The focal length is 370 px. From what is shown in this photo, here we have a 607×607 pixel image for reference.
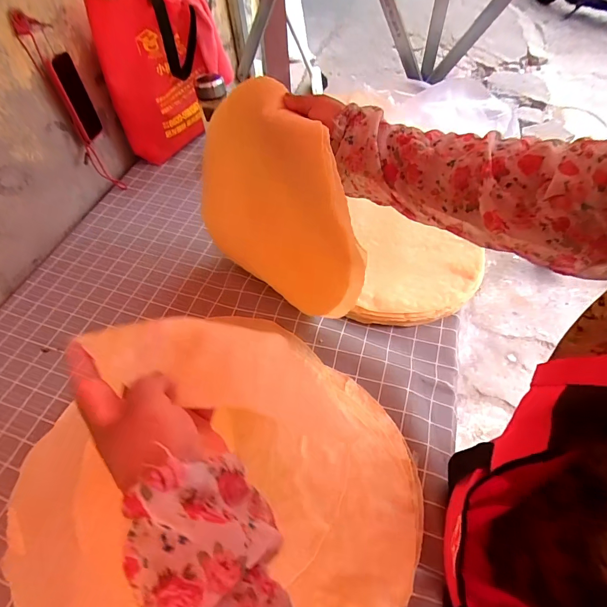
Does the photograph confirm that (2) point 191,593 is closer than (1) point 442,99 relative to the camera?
Yes

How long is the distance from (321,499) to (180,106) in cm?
91.6

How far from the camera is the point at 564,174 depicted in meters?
0.292

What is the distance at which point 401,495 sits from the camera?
0.474m

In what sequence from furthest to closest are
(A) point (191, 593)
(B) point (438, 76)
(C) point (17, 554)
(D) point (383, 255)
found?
(B) point (438, 76)
(D) point (383, 255)
(C) point (17, 554)
(A) point (191, 593)

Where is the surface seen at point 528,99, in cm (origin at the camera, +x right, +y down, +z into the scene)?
(138.1, -125.2, 226.4)

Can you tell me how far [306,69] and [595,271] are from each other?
6.750 ft

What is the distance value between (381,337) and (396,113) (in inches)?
23.93

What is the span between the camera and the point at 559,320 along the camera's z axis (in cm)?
142.3

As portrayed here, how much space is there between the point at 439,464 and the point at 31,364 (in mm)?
650

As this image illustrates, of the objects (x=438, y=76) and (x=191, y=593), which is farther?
(x=438, y=76)

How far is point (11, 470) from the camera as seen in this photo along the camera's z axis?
20.29 inches

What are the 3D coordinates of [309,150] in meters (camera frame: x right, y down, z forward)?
(0.007, -0.174, 0.419)

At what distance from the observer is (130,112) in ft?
2.815

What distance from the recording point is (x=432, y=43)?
3.808 feet

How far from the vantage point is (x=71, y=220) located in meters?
0.806

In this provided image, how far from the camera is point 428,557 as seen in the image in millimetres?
489

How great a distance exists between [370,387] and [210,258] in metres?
0.395

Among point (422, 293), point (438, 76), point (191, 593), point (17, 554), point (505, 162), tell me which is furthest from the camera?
point (438, 76)

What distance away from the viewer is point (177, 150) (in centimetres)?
93.7

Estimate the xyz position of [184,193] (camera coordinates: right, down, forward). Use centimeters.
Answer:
(-27.9, -25.8, 86.3)

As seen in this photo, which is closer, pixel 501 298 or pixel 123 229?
pixel 123 229

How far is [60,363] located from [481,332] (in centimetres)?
134.9
